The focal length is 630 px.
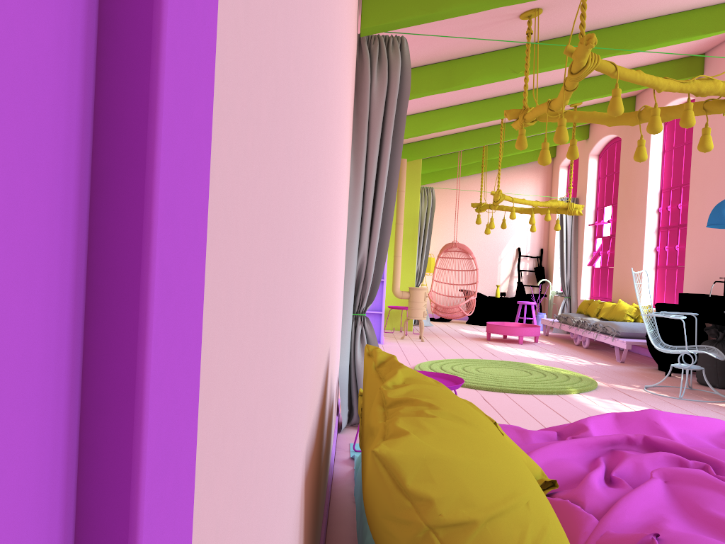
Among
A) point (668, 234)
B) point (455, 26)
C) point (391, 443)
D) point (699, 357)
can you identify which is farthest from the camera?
point (668, 234)

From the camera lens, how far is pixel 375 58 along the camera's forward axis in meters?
4.46

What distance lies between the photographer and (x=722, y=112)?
14.4ft

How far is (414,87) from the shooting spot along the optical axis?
6.16 meters

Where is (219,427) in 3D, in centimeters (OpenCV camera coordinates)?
(-9, 9, 37)

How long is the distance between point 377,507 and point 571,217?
12186mm

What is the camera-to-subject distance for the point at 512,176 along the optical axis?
14.5 m

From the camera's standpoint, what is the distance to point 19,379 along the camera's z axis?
175 millimetres

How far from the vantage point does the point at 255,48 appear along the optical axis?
428 mm

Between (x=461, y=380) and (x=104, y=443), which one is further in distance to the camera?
(x=461, y=380)

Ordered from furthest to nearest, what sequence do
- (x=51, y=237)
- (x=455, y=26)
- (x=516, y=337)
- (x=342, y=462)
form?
1. (x=516, y=337)
2. (x=455, y=26)
3. (x=342, y=462)
4. (x=51, y=237)

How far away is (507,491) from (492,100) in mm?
7520

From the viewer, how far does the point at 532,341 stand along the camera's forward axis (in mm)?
10667

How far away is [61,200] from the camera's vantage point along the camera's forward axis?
19 centimetres

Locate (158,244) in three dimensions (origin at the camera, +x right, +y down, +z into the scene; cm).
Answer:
(-7, -1, 22)

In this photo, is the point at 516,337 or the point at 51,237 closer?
the point at 51,237

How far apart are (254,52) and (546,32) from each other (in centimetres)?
619

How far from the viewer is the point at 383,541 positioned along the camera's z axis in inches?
52.2

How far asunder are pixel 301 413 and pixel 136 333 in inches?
33.2

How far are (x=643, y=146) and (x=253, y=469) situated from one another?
16.5 ft

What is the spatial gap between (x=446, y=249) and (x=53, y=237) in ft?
35.5

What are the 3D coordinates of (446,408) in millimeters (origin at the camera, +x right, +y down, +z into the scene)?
(208, 319, 1554)

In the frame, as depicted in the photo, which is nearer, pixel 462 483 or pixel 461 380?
pixel 462 483
